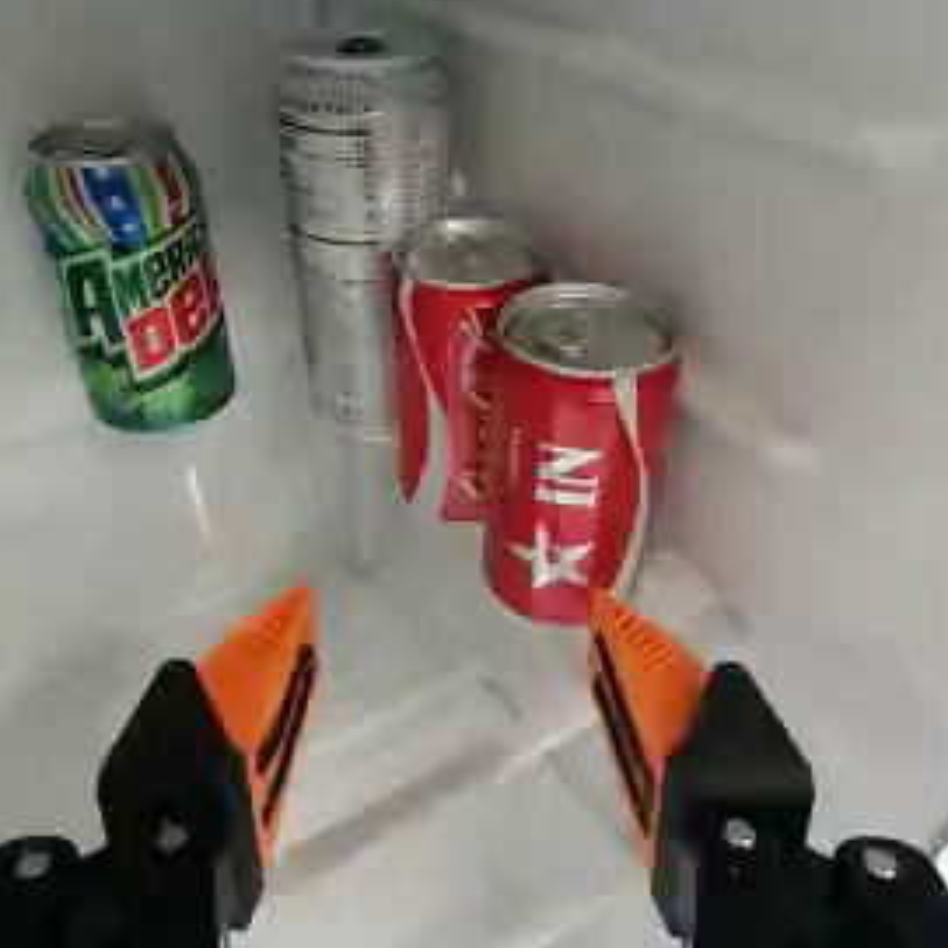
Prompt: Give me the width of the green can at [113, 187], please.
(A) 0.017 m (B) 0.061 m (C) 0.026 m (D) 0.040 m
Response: (B) 0.061 m

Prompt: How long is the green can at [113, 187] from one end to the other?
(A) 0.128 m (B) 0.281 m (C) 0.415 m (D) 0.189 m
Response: (A) 0.128 m

